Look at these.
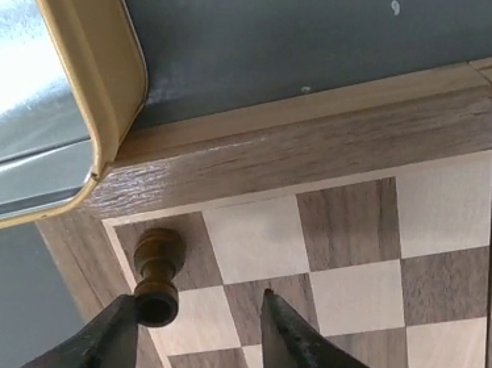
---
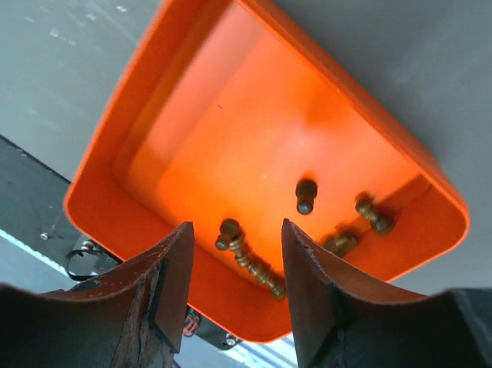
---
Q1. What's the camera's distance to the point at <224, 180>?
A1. 23.1 cm

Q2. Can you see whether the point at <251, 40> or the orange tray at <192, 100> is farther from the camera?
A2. the orange tray at <192, 100>

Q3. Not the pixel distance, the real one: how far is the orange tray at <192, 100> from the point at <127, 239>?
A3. 11.7 cm

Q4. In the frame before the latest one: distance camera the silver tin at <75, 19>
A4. 11.6 cm

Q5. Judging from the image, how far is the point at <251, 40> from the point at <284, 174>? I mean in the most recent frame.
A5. 9.1 cm

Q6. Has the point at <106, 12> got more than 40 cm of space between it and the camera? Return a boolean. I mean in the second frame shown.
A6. false

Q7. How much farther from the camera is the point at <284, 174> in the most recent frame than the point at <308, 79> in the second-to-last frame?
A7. 4.9 cm

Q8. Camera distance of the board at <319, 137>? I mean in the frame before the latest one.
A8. 15.0 cm

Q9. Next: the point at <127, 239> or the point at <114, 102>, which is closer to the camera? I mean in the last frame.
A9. the point at <114, 102>

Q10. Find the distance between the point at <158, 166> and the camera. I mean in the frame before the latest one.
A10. 15.6 cm

